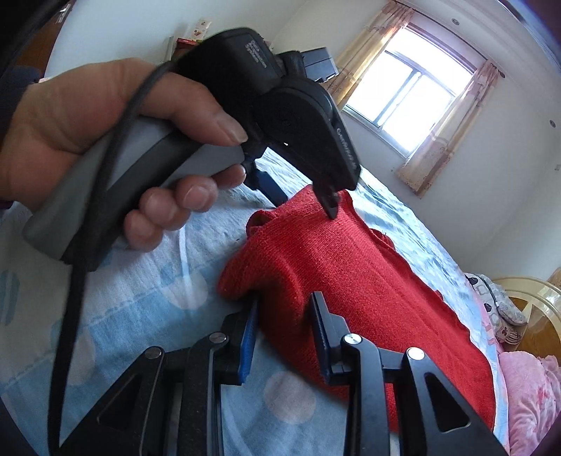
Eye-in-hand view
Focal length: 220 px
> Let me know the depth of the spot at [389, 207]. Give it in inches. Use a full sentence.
Relative to the camera, the spot at [389, 207] sits at a depth of 23 in.
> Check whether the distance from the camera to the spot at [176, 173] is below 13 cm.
Yep.
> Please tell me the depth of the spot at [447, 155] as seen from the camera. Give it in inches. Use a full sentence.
The estimated depth of the spot at [447, 155] from the camera is 58 in.
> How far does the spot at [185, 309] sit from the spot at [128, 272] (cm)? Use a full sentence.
In the real scene, the spot at [128, 272] and the spot at [185, 309] are separated by 4 cm, point to point.
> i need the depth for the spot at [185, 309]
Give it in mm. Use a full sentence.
The distance between the lens and the spot at [185, 309] is 99 mm.
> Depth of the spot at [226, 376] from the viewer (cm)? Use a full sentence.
The spot at [226, 376] lies at roughly 6 cm from the camera.
